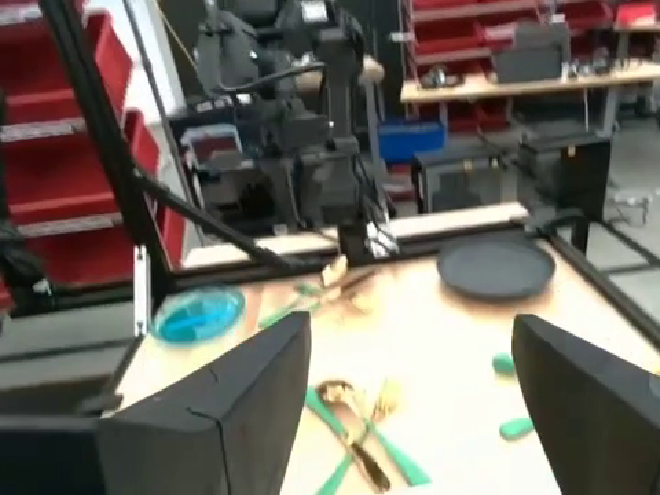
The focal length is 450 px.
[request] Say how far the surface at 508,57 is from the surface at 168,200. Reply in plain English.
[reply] A string stretched from the surface at 508,57 to the surface at 168,200 would measure 2.77 m.
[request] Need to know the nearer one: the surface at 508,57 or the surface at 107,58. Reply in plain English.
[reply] Measured from the camera, the closer of the surface at 508,57 and the surface at 107,58 is the surface at 107,58.
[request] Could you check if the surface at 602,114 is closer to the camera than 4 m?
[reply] yes
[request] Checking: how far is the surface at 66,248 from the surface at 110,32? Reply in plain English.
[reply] Between the surface at 66,248 and the surface at 110,32, the distance is 0.83 m.
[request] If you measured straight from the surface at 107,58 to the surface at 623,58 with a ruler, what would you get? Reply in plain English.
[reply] The 3D distance between the surface at 107,58 and the surface at 623,58 comes to 3.27 m.
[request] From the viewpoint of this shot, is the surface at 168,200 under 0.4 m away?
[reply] no
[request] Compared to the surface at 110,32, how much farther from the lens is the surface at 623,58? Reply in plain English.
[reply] The additional distance from the camera to the surface at 623,58, beyond the surface at 110,32, is 1.33 m.
